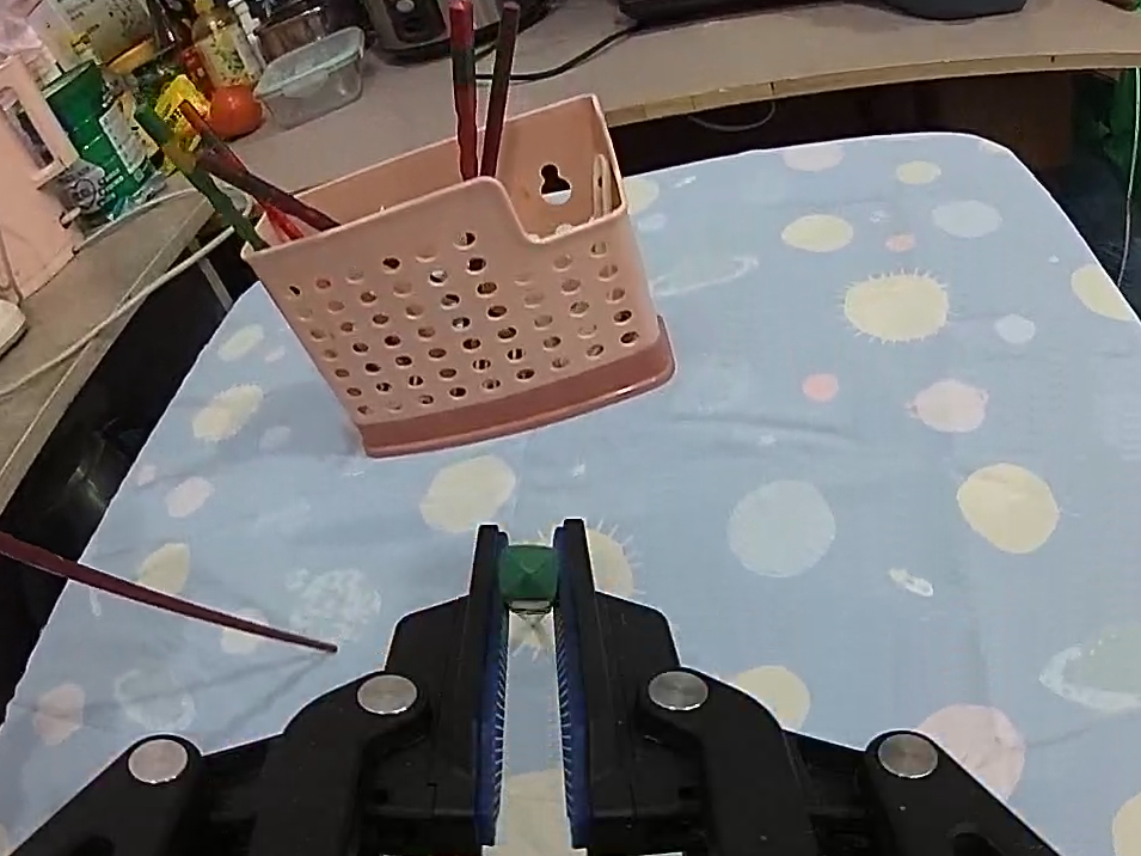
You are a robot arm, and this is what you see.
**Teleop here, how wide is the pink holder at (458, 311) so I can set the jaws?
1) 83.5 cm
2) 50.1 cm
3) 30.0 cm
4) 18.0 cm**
4)

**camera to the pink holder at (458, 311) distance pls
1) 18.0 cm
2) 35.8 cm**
2)

